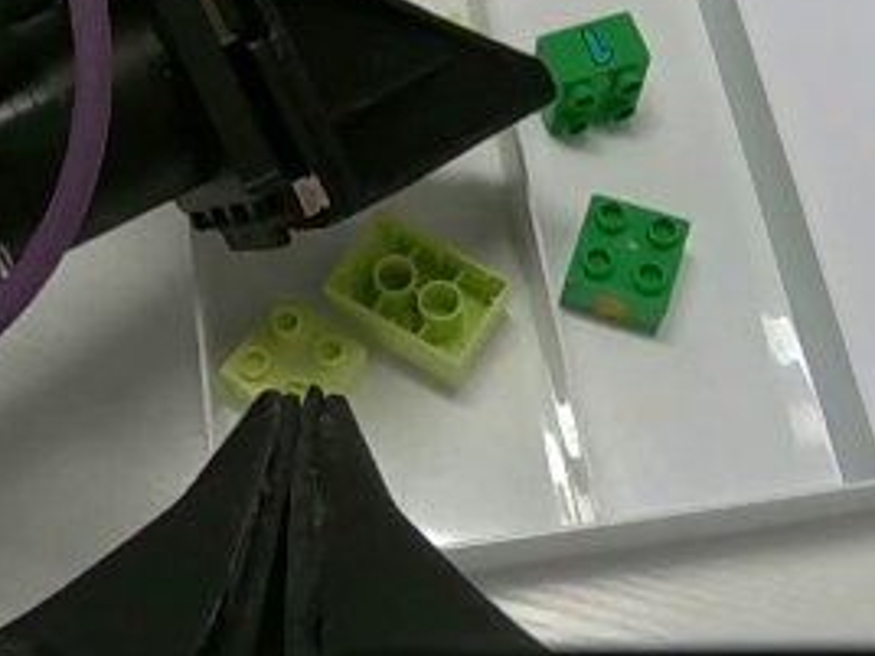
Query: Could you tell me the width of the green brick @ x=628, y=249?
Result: That'd be about 31 mm.
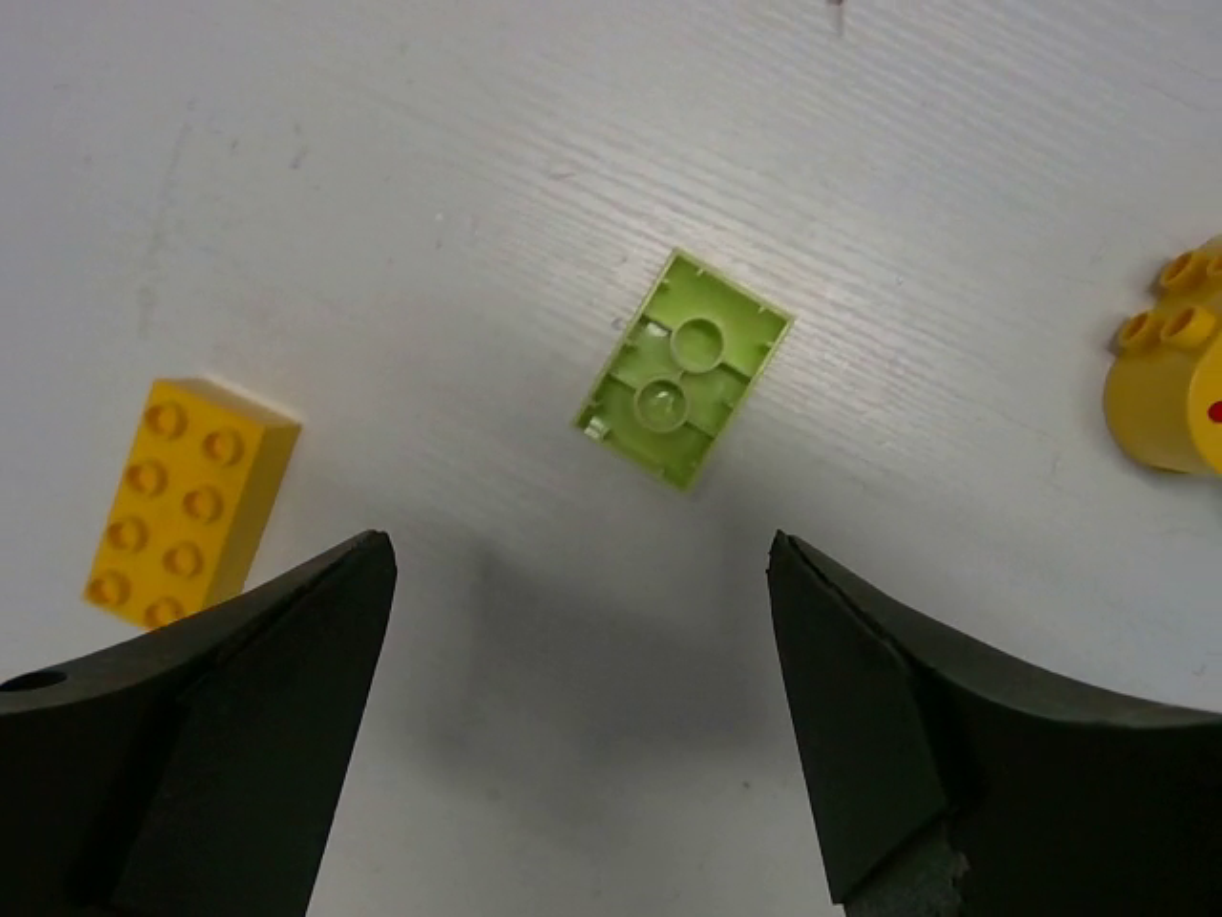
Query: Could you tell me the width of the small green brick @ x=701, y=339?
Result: That'd be about 31 mm.
